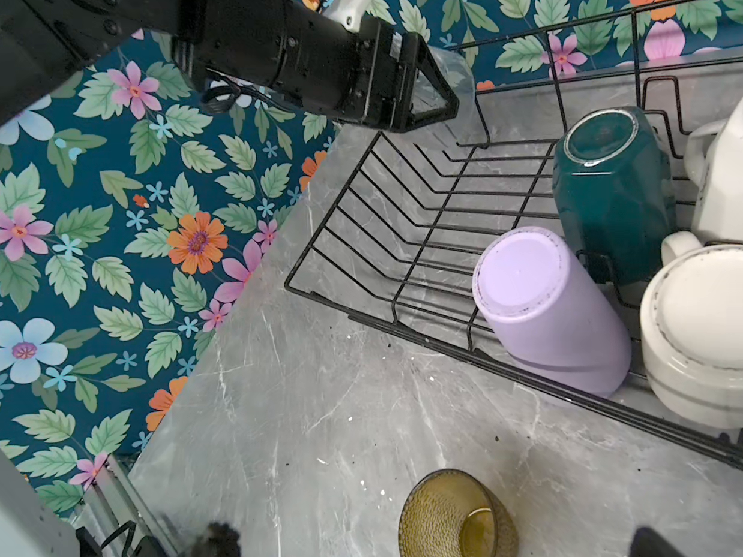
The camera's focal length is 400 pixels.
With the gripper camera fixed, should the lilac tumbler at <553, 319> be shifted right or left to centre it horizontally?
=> Left
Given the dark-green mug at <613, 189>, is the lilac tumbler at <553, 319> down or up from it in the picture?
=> Down
